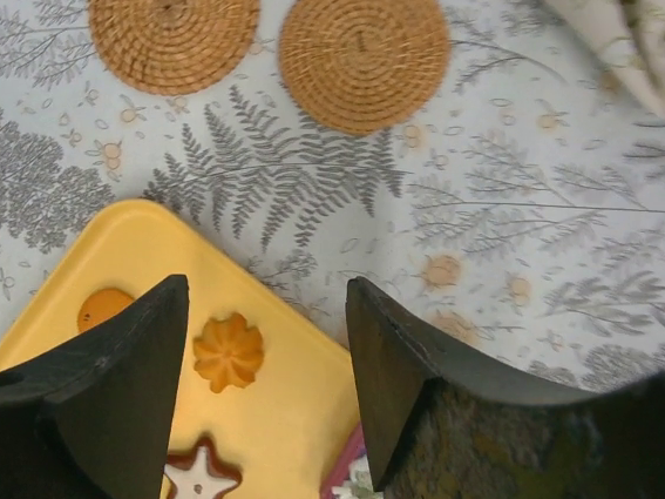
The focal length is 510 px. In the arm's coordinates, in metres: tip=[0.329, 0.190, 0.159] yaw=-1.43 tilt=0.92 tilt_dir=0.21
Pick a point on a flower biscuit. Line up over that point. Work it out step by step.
Flower biscuit: at (228, 352)
Going straight down, the gripper lands at: (293, 268)
Offset right in the picture ≈ -0.038 m
Offset up in the picture ≈ -0.048 m
Picture right, in the arm's axes = (cos(yaw), sin(yaw)) = (cos(-1.43), sin(-1.43)) = (0.140, -0.990)
Picture up, in the arm's axes = (-sin(yaw), cos(yaw)) = (0.990, 0.140)
Move = offset right * picture right + offset up * picture up = -0.038 * (0.140, -0.990) + (-0.048) * (0.990, 0.140) = (-0.053, 0.031) m
New position = tip + move = (0.329, 0.190) + (-0.053, 0.031) = (0.276, 0.221) m
Distance to move = sqrt((-0.053)^2 + 0.031^2) = 0.061 m
Lined up before the move (within 0.02 m)? 0.061 >= 0.02, so no
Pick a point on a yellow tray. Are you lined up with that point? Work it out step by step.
Yellow tray: at (120, 238)
Going straight down, the gripper lands at: (293, 268)
Offset right in the picture ≈ -0.105 m
Offset up in the picture ≈ 0.018 m
Picture right, in the arm's axes = (cos(yaw), sin(yaw)) = (cos(-1.43), sin(-1.43)) = (0.140, -0.990)
Picture up, in the arm's axes = (-sin(yaw), cos(yaw)) = (0.990, 0.140)
Move = offset right * picture right + offset up * picture up = -0.105 * (0.140, -0.990) + 0.018 * (0.990, 0.140) = (0.003, 0.106) m
New position = tip + move = (0.329, 0.190) + (0.003, 0.106) = (0.332, 0.296) m
Distance to move = sqrt(0.003^2 + 0.106^2) = 0.106 m
Lined up (within 0.02 m)? 0.106 >= 0.02, so no
